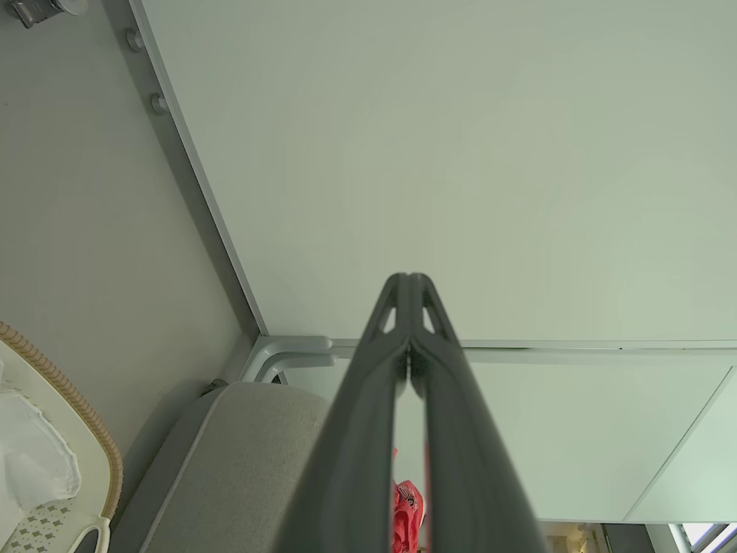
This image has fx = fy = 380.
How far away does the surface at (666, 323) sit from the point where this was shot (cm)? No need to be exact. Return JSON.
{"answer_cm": 74}

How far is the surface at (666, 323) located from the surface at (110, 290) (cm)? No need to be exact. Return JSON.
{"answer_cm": 109}

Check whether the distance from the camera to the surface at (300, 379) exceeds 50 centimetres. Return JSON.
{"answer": true}

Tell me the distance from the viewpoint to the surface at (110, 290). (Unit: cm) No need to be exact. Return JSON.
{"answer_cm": 65}

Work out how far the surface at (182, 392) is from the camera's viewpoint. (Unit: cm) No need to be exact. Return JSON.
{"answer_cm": 81}

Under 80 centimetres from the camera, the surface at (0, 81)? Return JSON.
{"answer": true}

